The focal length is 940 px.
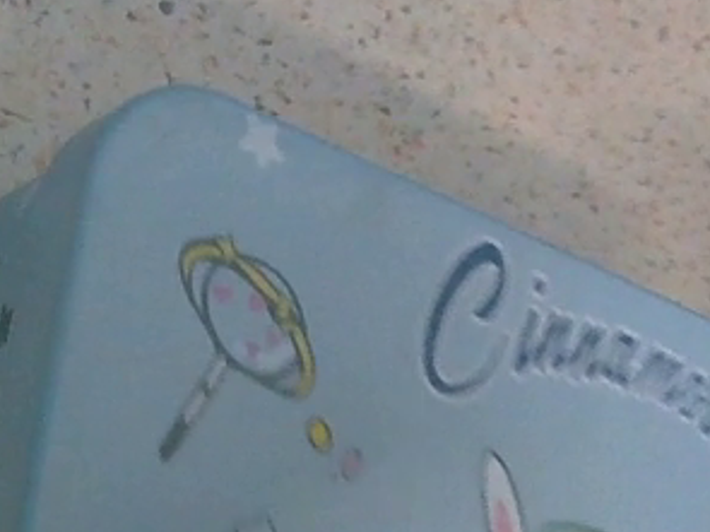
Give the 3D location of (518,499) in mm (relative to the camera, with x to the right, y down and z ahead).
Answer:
(23, 33, 133)

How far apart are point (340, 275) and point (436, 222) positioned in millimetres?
18

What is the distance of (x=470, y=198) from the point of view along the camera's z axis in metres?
0.245

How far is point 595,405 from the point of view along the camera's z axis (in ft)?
0.477

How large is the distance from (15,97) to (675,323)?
0.401ft

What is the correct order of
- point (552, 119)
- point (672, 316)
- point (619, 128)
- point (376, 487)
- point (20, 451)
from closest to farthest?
point (20, 451) → point (376, 487) → point (672, 316) → point (552, 119) → point (619, 128)

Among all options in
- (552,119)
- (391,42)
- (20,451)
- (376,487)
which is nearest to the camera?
(20,451)

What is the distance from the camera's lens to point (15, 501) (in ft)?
0.297

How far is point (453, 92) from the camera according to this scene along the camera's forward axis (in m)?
0.245

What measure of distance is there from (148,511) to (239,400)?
0.054ft

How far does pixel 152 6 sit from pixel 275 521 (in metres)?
0.122

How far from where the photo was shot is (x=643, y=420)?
15.3cm

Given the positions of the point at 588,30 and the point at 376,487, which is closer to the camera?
the point at 376,487

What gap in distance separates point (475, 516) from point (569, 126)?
170 millimetres

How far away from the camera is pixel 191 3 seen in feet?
0.649

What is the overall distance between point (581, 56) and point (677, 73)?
49 millimetres

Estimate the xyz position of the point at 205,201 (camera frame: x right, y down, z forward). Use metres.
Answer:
(-0.017, -0.007, 0.106)

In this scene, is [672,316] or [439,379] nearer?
[439,379]

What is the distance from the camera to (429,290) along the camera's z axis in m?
0.125

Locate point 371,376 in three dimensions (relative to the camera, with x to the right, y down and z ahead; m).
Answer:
(0.002, 0.014, 0.118)

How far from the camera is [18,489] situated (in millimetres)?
92

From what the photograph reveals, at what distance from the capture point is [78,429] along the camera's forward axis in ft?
0.304

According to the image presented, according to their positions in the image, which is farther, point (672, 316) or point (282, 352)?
point (672, 316)
